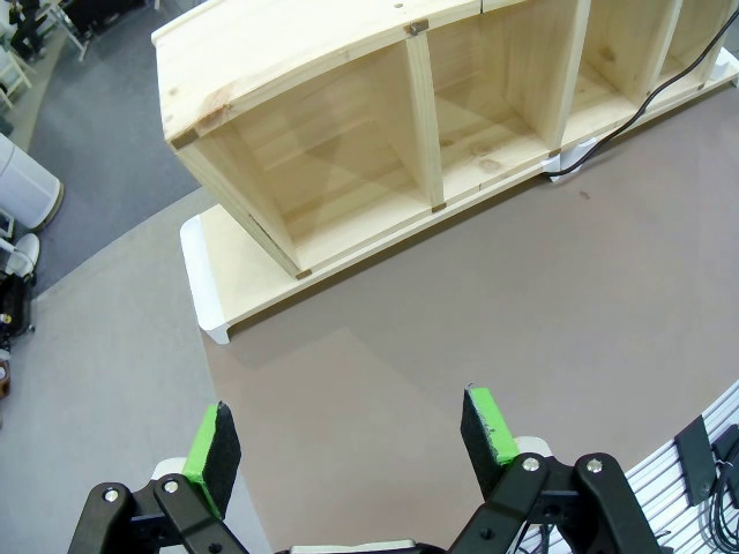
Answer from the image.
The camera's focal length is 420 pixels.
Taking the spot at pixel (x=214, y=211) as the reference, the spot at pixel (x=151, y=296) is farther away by 66.7 cm.
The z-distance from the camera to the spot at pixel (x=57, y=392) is 122.8 cm.
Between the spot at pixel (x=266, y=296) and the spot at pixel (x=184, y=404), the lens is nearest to the spot at pixel (x=266, y=296).
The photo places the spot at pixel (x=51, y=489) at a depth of 108.9 cm.
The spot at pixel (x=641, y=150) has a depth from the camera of 55.4 cm.
